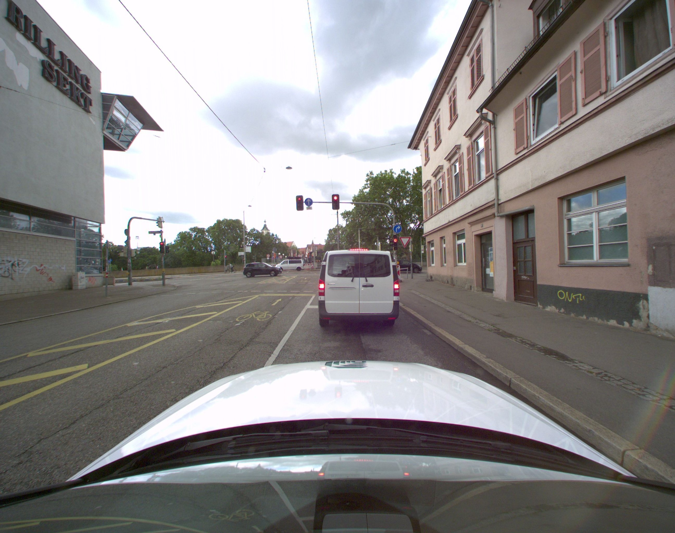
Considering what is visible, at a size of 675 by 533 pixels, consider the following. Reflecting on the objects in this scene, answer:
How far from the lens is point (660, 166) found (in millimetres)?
4617

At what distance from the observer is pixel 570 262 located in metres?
6.67

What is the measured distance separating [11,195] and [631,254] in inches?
897

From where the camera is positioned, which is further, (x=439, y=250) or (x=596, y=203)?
(x=439, y=250)

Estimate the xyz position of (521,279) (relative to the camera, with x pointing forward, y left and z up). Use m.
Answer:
(8.67, -6.15, -0.48)

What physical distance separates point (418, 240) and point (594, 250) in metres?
46.2

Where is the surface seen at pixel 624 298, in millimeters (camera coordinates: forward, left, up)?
(5255, -5881, -693)

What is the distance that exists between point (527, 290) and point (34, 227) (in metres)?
24.2

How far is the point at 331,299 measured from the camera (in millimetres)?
5575

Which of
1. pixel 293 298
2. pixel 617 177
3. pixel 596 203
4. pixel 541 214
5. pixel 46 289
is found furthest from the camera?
pixel 46 289

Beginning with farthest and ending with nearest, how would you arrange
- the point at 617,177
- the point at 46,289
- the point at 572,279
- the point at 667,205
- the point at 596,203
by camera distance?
1. the point at 46,289
2. the point at 572,279
3. the point at 596,203
4. the point at 617,177
5. the point at 667,205

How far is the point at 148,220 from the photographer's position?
24494mm

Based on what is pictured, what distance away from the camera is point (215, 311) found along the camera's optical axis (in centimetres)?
820

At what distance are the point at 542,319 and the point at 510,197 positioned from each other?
437 cm

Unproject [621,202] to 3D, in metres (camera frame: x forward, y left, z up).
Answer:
(5.38, -5.94, 1.32)

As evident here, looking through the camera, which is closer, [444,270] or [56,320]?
[56,320]

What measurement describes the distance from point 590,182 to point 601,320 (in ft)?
10.4

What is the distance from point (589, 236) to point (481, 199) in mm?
4879

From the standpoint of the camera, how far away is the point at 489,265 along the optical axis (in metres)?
10.9

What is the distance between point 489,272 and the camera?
10.7m

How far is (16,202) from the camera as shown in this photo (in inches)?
482

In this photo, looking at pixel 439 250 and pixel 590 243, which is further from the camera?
pixel 439 250

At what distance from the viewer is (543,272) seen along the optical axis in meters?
7.38
